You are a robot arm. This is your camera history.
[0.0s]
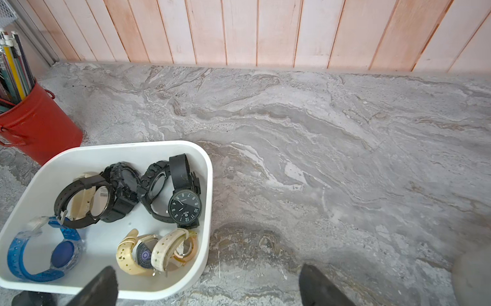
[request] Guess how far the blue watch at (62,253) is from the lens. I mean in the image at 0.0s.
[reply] Around 0.234 meters.
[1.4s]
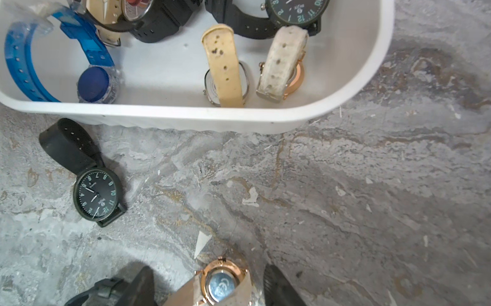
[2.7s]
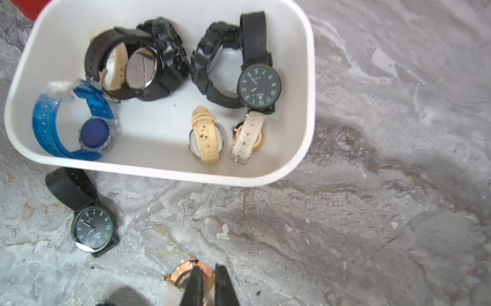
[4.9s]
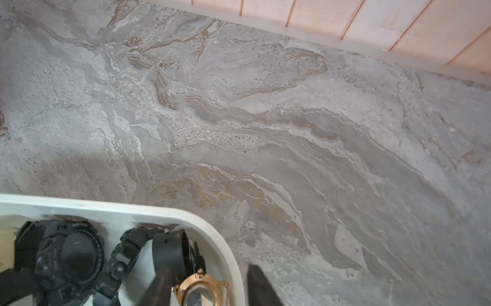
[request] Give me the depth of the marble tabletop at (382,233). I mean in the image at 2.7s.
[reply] Roughly 0.221 meters.
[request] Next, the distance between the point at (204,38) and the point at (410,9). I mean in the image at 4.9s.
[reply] I'd say 0.232 meters.
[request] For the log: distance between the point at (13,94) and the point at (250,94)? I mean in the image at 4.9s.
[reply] Just about 0.287 meters.
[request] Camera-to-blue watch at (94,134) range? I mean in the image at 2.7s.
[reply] About 0.198 meters from the camera.
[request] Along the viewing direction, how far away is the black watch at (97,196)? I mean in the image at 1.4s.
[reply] It's 0.159 meters away.
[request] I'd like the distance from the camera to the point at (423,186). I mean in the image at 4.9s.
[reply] It's 0.244 meters away.
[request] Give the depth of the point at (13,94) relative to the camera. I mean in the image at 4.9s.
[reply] Close to 0.219 meters.
